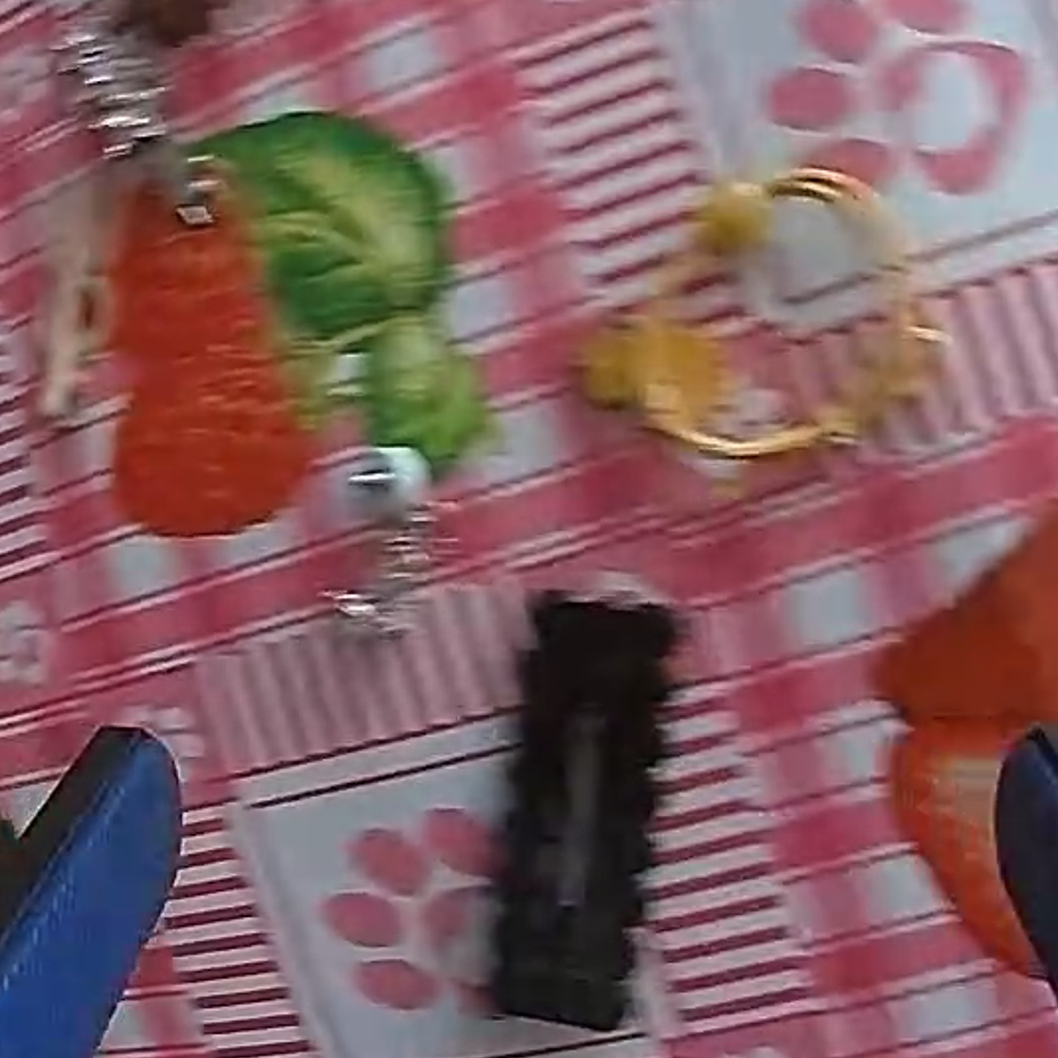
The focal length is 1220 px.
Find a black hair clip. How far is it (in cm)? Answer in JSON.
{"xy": [599, 660], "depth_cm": 20.9}
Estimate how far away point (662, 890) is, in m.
0.210
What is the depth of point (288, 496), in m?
0.228
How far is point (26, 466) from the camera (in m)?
0.242
